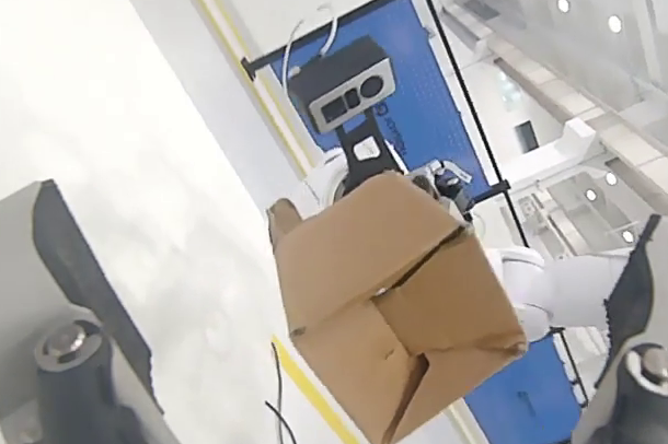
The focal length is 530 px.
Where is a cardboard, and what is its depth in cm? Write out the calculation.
Position in the image: (401, 318)
Endpoints: (299, 351), (469, 226)
Apparent size = √((469 - 299)² + (351 - 226)²) = 211 px
Actual size ≈ 8.6 cm
Distance = focal length · actual size / apparent size = 530 · 8.6 / 211 = 21.6 cm
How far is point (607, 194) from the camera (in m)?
6.425
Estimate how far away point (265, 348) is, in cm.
60.7
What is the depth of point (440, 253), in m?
0.220
